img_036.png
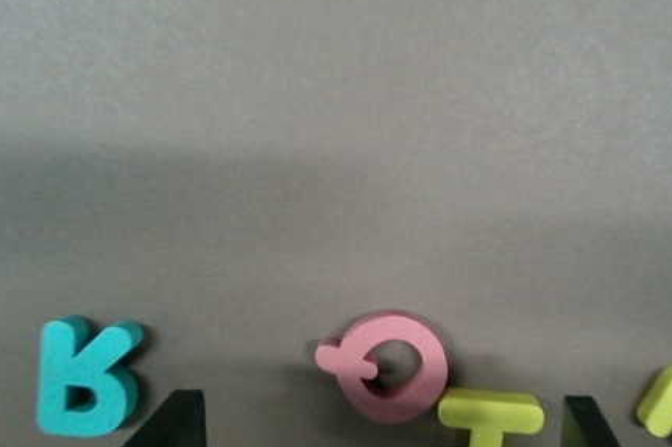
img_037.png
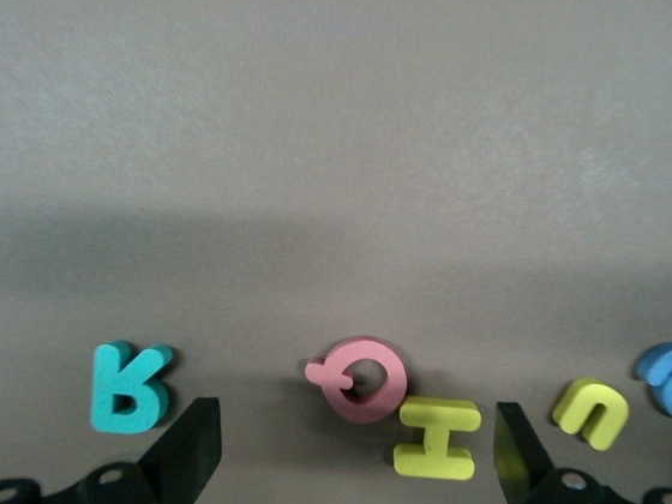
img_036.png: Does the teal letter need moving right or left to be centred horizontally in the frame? right
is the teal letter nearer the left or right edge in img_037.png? left
